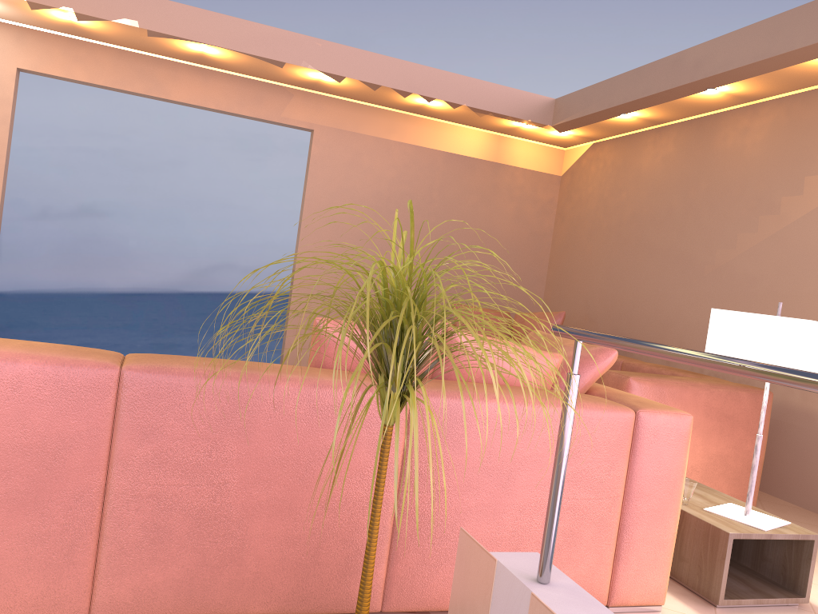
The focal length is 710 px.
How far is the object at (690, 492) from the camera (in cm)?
267.4
